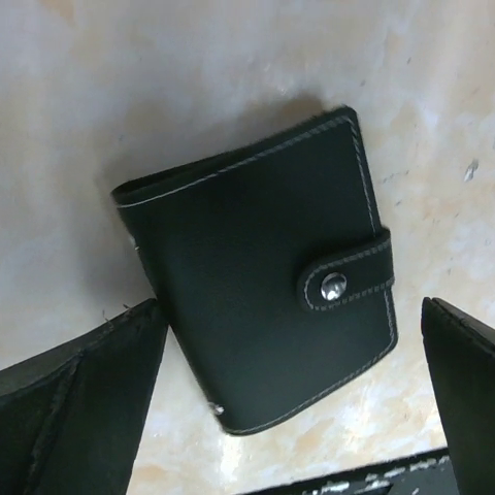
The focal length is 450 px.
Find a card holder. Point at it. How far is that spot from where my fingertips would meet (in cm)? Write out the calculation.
Where the fingertips would meet: at (290, 305), depth: about 14.9 cm
Card holder: at (262, 239), depth: about 13.5 cm
Forward = object depth - fingertip depth = 13.5 - 14.9 = -1.4 cm
Right of the fingertips: about -0.8 cm
Down from the fingertips: about -2.2 cm
Distance = sqrt(forward^2 + right^2 + down^2) = sqrt((-1.4)^2 + (-0.8)^2 + (-2.2)^2) = 2.7 cm
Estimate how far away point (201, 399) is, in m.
0.177
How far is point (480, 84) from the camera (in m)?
0.163
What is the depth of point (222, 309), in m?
0.139
